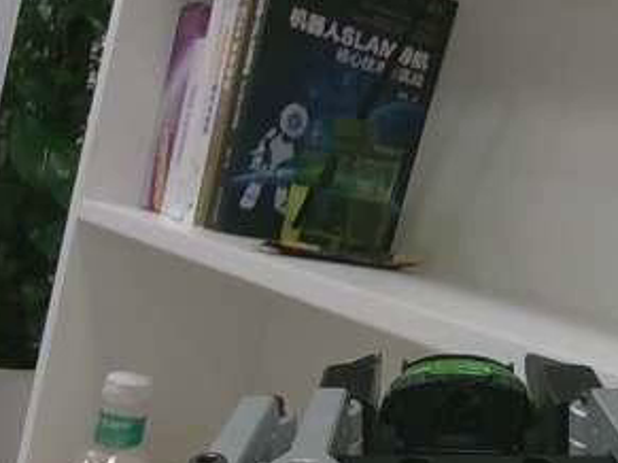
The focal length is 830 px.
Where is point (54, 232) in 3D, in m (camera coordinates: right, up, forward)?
(-0.728, -0.001, 2.510)

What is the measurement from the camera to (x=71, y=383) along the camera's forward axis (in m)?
0.834

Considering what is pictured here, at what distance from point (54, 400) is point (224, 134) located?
12.19 inches

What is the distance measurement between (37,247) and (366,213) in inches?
81.08

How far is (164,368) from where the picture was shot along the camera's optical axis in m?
0.893

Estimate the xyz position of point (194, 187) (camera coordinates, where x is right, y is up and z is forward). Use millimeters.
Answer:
(-100, 39, 758)

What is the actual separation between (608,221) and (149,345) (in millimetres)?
481

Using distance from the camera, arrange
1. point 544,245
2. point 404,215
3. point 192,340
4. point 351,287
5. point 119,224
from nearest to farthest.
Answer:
point 351,287 < point 544,245 < point 119,224 < point 404,215 < point 192,340

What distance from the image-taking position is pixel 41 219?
100.81 inches

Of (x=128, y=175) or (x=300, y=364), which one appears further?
(x=300, y=364)

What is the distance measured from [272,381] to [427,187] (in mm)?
294

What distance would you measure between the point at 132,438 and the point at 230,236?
19.9 centimetres

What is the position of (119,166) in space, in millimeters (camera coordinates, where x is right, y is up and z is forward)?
(-180, 63, 826)

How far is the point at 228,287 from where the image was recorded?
3.027 feet

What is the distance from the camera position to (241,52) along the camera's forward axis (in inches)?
28.58

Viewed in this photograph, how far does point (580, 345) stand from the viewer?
0.436m

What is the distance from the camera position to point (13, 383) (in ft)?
8.742

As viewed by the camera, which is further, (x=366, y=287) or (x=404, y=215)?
(x=404, y=215)

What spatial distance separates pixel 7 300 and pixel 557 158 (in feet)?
7.225

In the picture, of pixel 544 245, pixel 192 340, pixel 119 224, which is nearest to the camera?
pixel 544 245

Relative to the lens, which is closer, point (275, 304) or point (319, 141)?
point (319, 141)

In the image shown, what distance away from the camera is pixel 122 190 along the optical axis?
831mm

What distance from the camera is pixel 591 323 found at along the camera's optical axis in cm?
58.1
